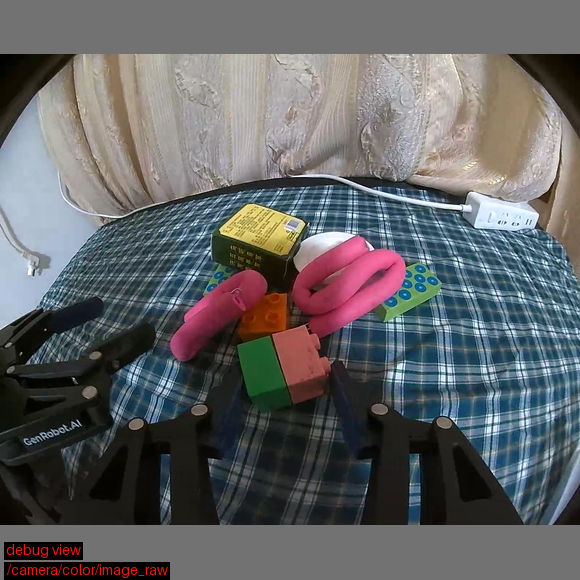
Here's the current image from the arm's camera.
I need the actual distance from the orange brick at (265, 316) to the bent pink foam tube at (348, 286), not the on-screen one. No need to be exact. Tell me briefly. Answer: Straight line: 6 cm.
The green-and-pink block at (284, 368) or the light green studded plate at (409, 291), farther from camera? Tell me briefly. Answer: It's the light green studded plate.
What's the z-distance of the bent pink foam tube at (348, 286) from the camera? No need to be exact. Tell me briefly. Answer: 13 cm from the camera.
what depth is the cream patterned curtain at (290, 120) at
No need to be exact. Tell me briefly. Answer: Depth: 25 cm.
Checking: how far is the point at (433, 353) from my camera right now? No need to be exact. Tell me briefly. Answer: Its depth is about 13 cm.
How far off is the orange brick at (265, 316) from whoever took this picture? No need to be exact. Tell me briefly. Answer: 14 cm or so.
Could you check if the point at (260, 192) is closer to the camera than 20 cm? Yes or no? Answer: no
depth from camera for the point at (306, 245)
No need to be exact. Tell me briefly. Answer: The camera is 18 cm from the point at (306, 245).
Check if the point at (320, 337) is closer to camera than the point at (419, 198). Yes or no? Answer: yes
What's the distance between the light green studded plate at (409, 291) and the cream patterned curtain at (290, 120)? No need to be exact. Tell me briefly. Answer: 31 cm or so.
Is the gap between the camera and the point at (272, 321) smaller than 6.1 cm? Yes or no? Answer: no
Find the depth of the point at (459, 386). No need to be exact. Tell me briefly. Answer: Looks like 11 cm.
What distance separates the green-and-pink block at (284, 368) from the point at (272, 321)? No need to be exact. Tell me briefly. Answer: Around 4 cm.
